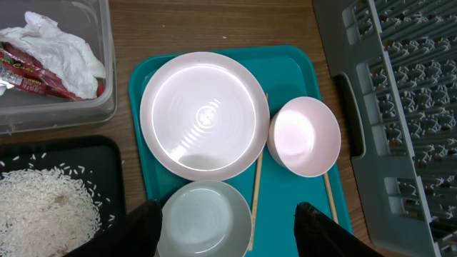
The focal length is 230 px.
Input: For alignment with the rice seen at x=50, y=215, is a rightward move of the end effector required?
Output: no
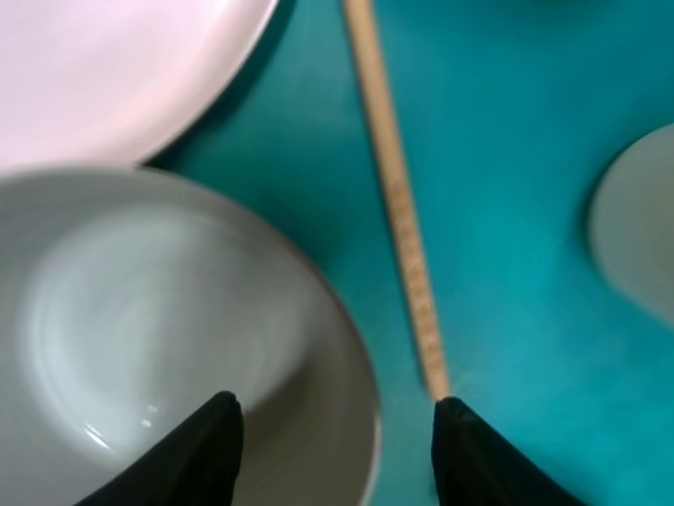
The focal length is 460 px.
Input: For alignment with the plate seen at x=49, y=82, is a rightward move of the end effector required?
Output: no
